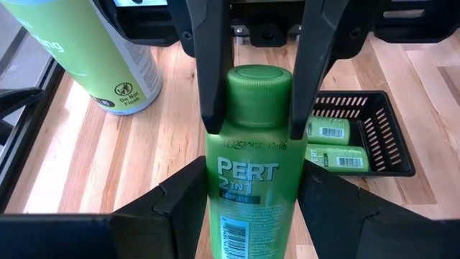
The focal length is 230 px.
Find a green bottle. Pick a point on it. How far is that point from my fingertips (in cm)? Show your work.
Where the fingertips would meet: at (253, 172), depth ≈ 11.0 cm
Green bottle: at (254, 157), depth ≈ 8.0 cm
Ahead = object depth - fingertip depth = 8.0 - 11.0 = -3.0 cm
Right of the fingertips ≈ -0.2 cm
Down from the fingertips ≈ -1.0 cm
Straight-line distance = sqrt(ahead^2 + right^2 + down^2) = sqrt((-3.0)^2 + (-0.2)^2 + (-1.0)^2) = 3.2 cm
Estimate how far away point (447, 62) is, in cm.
38.5
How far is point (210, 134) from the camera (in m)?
0.087
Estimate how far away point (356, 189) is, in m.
0.073
